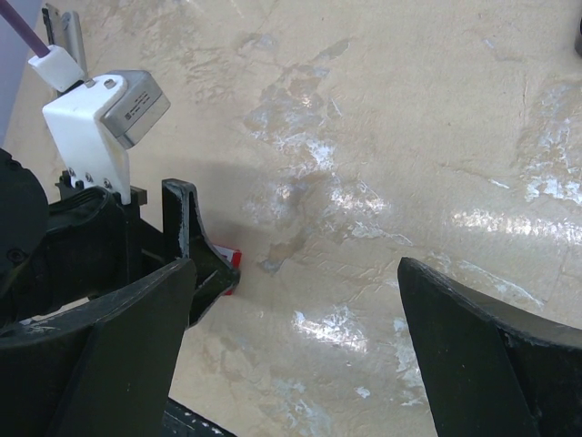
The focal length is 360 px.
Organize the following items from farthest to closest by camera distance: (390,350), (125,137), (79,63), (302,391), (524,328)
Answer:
(79,63)
(302,391)
(390,350)
(125,137)
(524,328)

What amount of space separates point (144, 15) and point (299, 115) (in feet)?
0.942

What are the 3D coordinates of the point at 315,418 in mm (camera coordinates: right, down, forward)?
(12, 142, 260)

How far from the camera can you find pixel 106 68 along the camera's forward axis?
18.16 inches

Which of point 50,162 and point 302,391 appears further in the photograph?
point 50,162

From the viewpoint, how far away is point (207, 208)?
13.39 inches

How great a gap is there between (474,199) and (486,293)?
0.197 ft

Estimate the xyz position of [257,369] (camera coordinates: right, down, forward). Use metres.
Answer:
(-0.033, 0.117, 0.289)

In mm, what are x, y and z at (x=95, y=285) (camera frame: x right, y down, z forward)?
(-119, 36, 209)

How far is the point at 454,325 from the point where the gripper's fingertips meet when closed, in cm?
6.9

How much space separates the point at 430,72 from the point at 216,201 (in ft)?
0.687

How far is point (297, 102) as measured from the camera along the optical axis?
0.310 metres

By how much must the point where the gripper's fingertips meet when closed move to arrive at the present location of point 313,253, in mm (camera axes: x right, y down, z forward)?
(13, 5, 132)

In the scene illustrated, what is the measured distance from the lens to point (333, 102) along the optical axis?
0.962 ft

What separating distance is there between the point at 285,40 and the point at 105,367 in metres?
0.319

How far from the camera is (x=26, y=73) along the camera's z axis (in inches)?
22.40

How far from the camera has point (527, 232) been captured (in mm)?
215

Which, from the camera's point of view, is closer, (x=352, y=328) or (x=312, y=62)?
(x=352, y=328)

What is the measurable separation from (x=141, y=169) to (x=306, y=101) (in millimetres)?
208

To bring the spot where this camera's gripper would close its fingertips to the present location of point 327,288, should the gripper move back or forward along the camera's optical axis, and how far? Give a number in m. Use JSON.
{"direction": "forward", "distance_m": 0.121}

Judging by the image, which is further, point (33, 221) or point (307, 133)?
point (307, 133)

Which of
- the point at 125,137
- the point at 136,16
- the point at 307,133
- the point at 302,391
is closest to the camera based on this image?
the point at 125,137

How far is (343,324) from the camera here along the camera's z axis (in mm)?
261

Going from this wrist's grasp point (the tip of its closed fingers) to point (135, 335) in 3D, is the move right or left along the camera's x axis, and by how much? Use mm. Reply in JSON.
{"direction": "left", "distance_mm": 43}

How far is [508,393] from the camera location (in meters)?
0.073

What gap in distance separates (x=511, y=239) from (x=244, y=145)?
0.229 metres

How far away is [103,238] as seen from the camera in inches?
8.15
